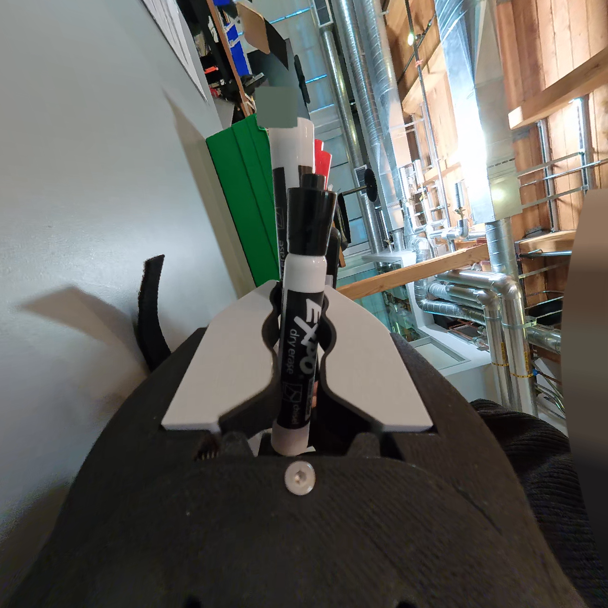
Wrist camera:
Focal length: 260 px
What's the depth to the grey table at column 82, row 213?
0.127m

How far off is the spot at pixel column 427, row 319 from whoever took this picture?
4.570m

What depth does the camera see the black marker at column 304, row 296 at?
0.099m

